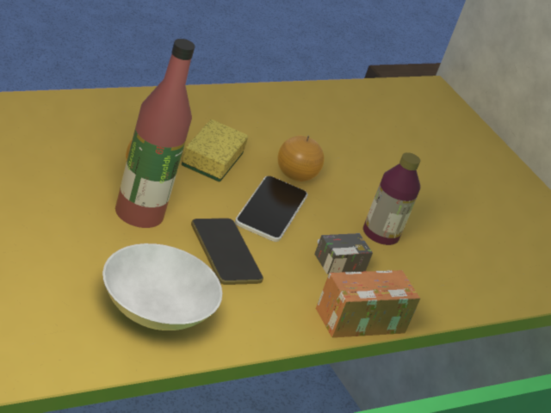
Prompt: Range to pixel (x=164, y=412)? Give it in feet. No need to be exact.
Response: Approx. 9 feet.

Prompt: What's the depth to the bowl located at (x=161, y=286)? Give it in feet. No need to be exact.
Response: Approx. 6 feet.

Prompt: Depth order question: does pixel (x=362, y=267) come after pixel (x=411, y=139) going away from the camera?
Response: No.

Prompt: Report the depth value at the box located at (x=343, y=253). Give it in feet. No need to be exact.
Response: Approx. 7 feet.

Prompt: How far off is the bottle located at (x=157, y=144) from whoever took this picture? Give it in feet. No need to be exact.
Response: Approx. 6 feet.

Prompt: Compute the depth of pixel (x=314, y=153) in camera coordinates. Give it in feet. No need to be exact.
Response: Approx. 7 feet.

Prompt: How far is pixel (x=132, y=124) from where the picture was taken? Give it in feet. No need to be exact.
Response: Approx. 7 feet.

